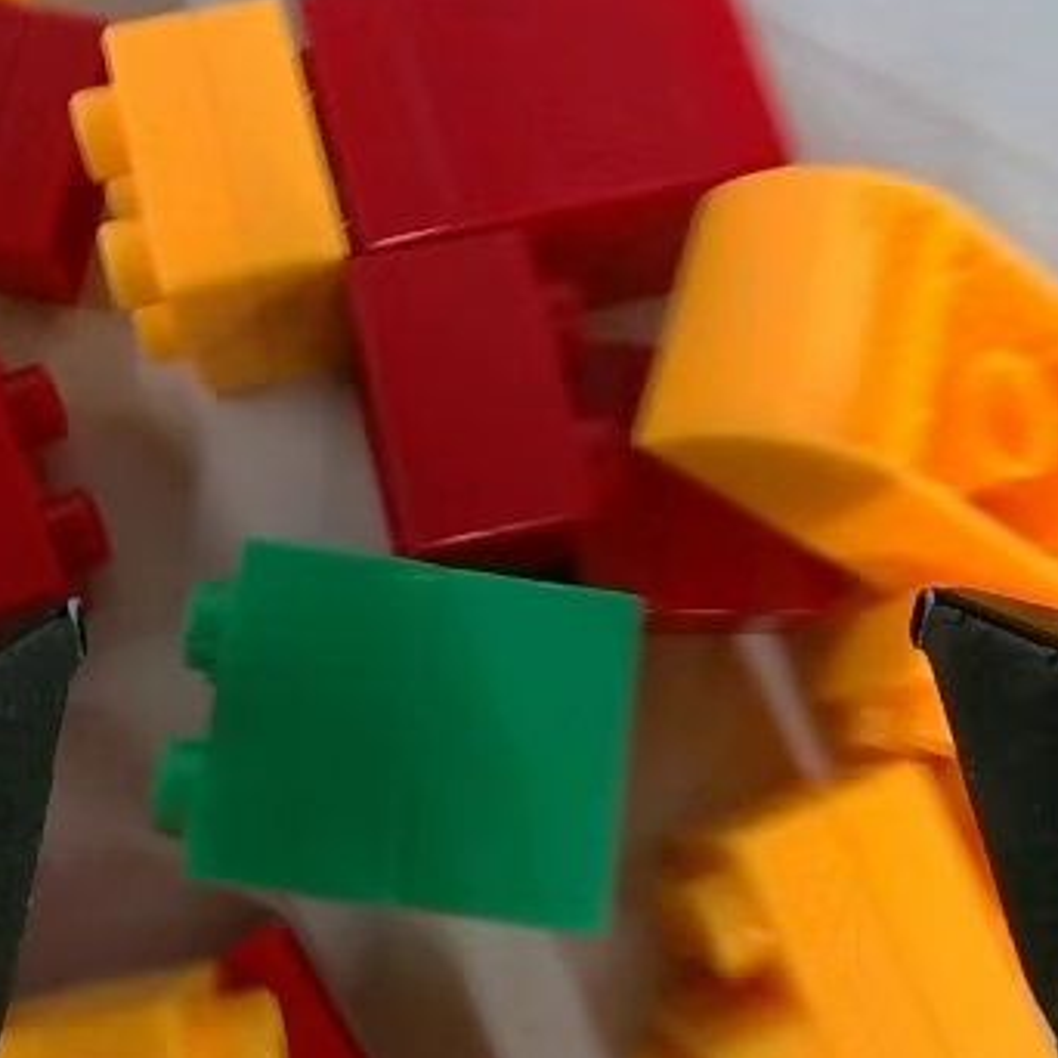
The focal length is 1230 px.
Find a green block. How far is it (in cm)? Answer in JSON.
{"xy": [419, 719], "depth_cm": 10.3}
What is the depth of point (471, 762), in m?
0.10
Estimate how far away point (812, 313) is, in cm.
10.4
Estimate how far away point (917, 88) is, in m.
0.15
